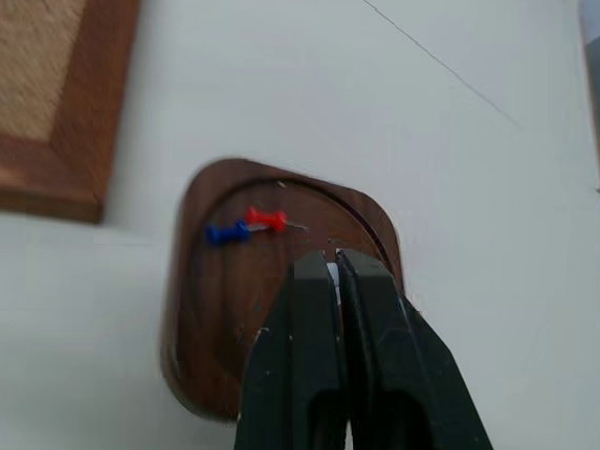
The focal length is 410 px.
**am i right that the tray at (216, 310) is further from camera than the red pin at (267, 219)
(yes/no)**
No.

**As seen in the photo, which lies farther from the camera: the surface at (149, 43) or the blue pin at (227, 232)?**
The surface at (149, 43).

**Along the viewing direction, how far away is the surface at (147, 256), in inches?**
5.3 in.

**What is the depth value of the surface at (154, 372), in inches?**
4.8 in.

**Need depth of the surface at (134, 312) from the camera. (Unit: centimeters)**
12.5 cm.

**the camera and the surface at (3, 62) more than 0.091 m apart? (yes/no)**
Yes.

